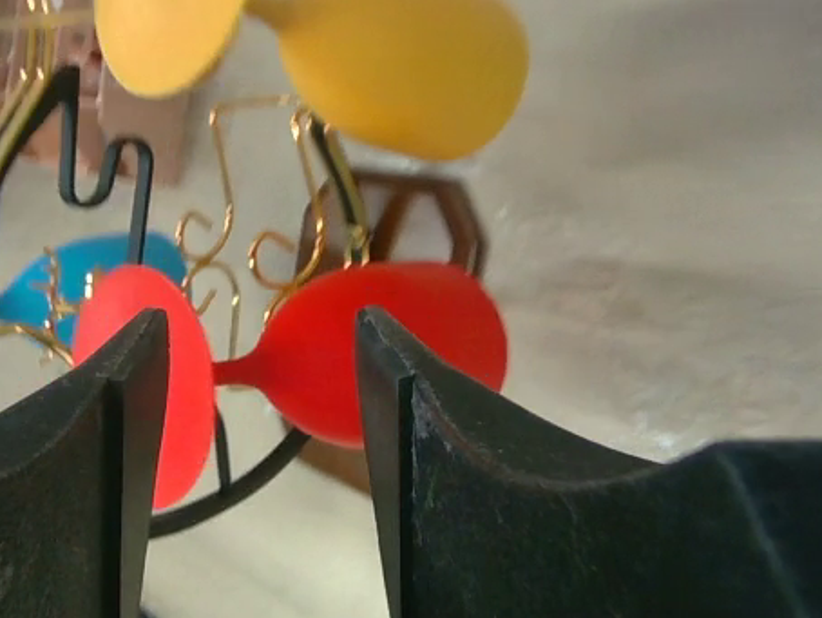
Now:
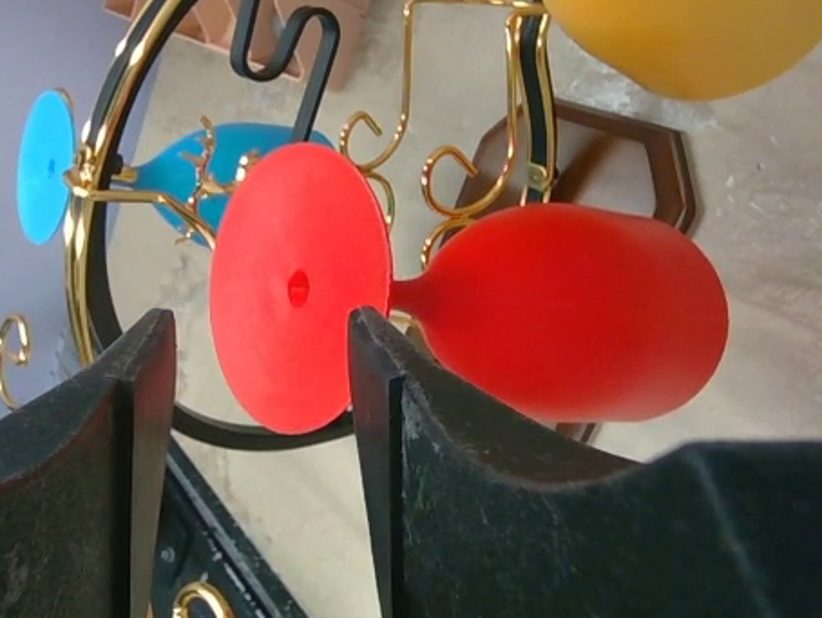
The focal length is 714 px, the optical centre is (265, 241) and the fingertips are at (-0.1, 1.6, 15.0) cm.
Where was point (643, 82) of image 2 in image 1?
[407, 151]
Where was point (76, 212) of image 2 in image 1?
out of view
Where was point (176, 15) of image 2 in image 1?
[7, 163]
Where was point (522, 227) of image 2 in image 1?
[333, 290]
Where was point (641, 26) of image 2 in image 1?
[384, 116]
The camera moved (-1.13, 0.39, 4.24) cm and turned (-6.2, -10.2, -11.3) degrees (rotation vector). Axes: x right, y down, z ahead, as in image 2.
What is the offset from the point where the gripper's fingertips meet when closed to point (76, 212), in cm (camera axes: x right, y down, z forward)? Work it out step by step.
Same point in image 1: out of view, so can't triangulate
Estimated depth ≈ 26.4 cm
Right of the camera = (x − centre x) × depth / focal length = (76 − 265) × 26.4 / 714 = -7.0 cm
Down from the camera = (y − centre y) × depth / focal length = (212 − 241) × 26.4 / 714 = -1.1 cm
From the fingertips = (right, down, depth) − fingertips = (-7.0, -1.1, 26.4) − (-0.1, 1.6, 15.0) = (-6.9, -2.7, 11.4) cm
Between the fingers? no
